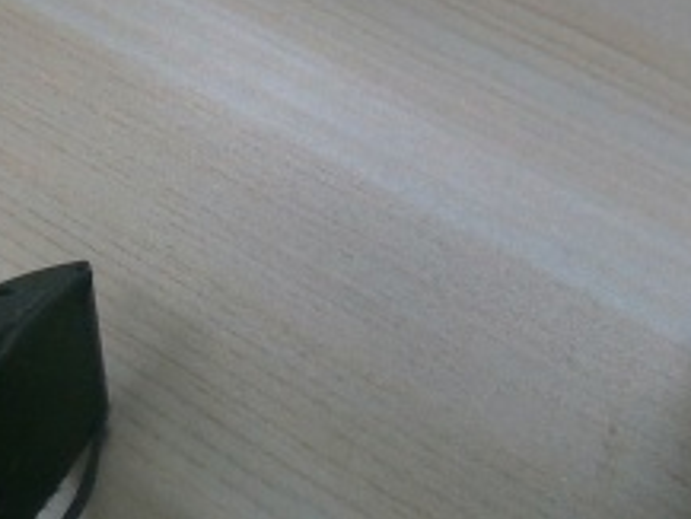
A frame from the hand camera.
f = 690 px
Input: Depth estimate for the spot at pixel (616, 412), please. Report lengths in inches. Leave out the unit.
Output: 3.8
Input: How far does the spot at pixel (179, 135) lie from the point of view of this shot in inches? Leave out the unit.
Output: 4.7
Input: How far does the camera sit from the spot at pixel (577, 189) in inches? Leave out the unit.
Output: 4.4
Input: In this picture, how far from the camera is the spot at pixel (189, 466) in inches? Leave out the unit.
Output: 3.8
Input: How far does the spot at pixel (530, 456) lie from the point of view of this shot in inches? Leave out the unit.
Output: 3.7
